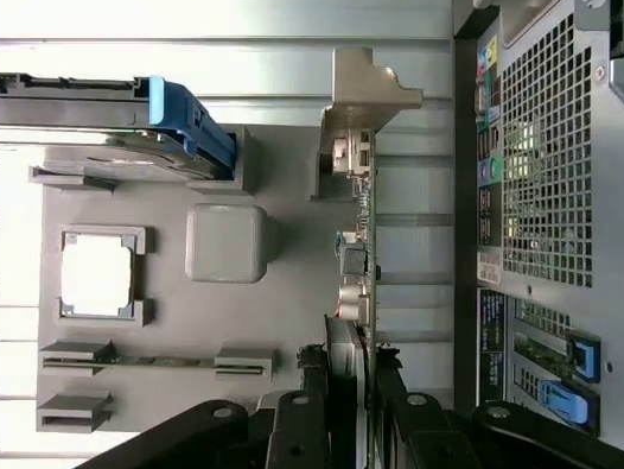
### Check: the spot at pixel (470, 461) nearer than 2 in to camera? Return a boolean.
false

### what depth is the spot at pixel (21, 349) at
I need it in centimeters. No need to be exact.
33 cm

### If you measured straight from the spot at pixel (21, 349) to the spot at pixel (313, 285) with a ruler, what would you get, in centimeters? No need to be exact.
21 cm

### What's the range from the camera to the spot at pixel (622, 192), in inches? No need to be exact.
6 in

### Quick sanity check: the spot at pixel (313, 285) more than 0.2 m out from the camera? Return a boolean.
true

